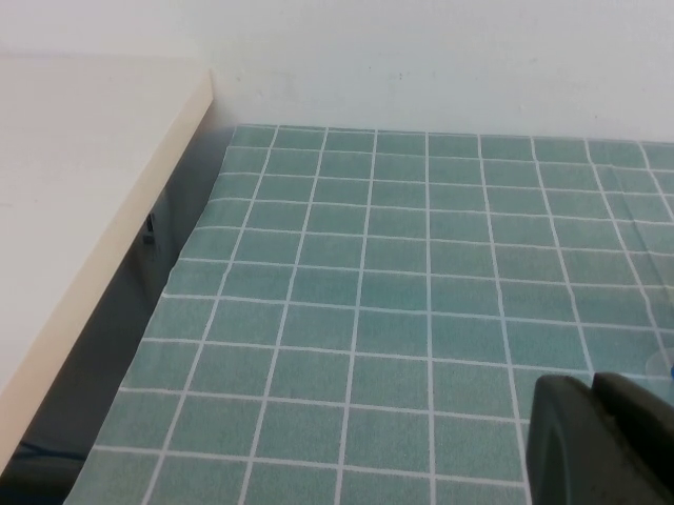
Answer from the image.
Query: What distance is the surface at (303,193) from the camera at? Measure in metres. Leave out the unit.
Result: 0.524
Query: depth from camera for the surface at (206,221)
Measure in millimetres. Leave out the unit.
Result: 491
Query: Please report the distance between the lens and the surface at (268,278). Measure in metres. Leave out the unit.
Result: 0.442
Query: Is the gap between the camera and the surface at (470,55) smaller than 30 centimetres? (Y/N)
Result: N
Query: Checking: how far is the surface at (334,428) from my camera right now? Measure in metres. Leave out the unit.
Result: 0.348
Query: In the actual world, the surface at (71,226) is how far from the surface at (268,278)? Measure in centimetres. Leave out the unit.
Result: 12.9
